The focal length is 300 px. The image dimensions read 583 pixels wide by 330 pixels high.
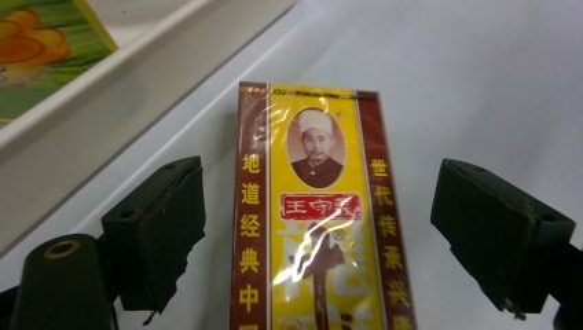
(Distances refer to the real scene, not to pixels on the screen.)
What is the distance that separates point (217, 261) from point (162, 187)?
0.051 meters

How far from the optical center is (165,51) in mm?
97

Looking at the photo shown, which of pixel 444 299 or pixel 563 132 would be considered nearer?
pixel 444 299

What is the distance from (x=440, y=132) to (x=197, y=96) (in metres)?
0.122

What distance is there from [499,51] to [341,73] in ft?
0.362

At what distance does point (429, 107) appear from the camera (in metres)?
0.158

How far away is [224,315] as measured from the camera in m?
0.106

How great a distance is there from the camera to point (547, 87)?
181 millimetres

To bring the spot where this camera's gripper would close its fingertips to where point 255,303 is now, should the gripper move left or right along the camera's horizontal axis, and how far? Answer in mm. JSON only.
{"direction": "left", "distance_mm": 20}

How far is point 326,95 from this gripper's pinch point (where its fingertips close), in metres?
0.037

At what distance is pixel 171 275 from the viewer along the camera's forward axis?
7.1cm

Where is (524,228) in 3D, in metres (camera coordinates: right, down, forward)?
(0.050, 0.014, 0.063)

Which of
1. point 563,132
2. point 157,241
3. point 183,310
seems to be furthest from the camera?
point 563,132

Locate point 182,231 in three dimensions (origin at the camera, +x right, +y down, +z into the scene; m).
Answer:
(-0.028, 0.017, 0.076)

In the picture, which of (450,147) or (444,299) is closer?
(444,299)

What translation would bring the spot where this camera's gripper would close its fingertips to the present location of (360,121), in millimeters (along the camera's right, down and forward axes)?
(18, -25, 6)

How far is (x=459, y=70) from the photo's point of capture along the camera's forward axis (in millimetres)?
173

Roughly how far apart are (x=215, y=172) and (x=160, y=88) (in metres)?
0.039

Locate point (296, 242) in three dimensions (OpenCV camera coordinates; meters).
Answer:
(0.002, 0.025, 0.097)

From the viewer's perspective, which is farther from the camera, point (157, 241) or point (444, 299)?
point (444, 299)

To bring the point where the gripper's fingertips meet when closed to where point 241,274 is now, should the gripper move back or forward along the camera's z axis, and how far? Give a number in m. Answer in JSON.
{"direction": "back", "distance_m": 0.023}

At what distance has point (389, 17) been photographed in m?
0.181

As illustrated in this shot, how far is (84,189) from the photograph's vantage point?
0.376 ft

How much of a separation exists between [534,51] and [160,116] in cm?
22.9

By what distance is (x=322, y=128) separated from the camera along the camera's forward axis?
0.377 feet

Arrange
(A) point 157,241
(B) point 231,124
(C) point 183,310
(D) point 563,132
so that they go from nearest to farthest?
(A) point 157,241, (C) point 183,310, (B) point 231,124, (D) point 563,132

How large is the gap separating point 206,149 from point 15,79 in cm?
6.4
